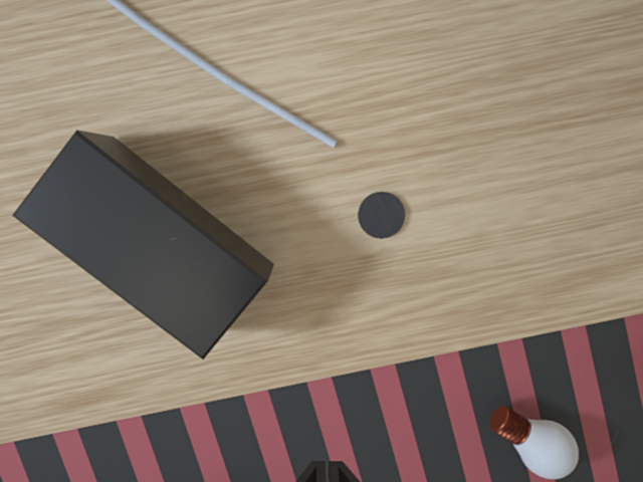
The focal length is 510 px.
Sideways and up-down adjustment to point the claw at the block?
Options: 6.1 cm left / 5.4 cm up | 6.1 cm right / 5.4 cm down | 6.1 cm left / 5.4 cm down | 6.1 cm right / 5.4 cm up

6.1 cm left / 5.4 cm up

Find how much the coin is above or below the end effector axis, per the wrist camera.
Options: 5.9 cm up | 5.9 cm down

5.9 cm up

How far up or down in the gripper frame must the TCP shift to be aligned with the spot at [181, 118]?
Options: 9.7 cm up | 9.7 cm down

9.7 cm up

